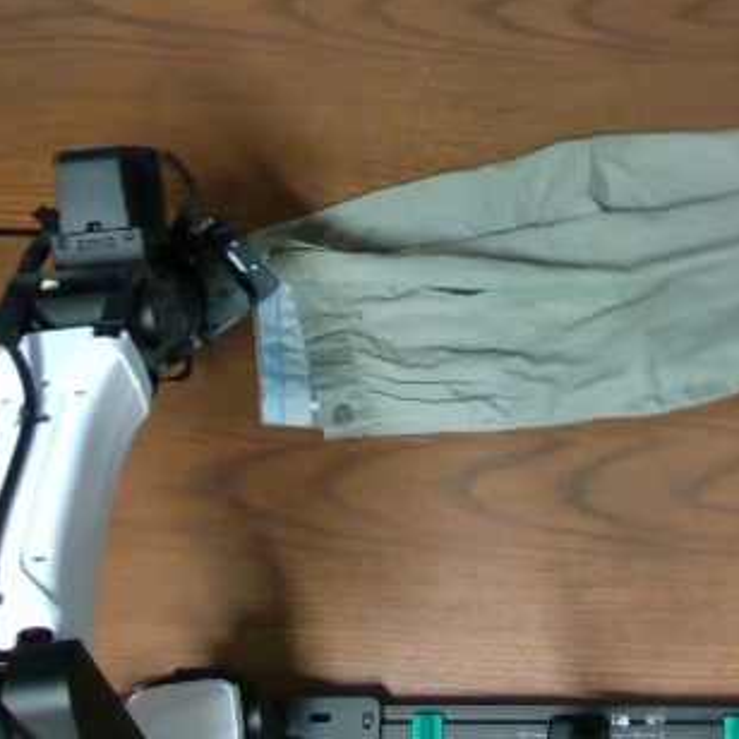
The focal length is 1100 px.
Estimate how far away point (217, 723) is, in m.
0.649
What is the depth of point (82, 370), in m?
0.523
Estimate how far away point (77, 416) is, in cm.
50.4
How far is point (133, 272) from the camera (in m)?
0.572
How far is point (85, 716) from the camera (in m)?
0.410
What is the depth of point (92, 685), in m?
0.420
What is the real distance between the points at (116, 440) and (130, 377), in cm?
3.3
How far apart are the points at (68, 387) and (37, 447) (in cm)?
3.8
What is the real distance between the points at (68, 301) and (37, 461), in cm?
10.6
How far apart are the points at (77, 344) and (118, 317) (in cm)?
2.3
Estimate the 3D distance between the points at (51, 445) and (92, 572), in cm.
5.9
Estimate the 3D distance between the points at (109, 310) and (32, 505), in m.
0.119
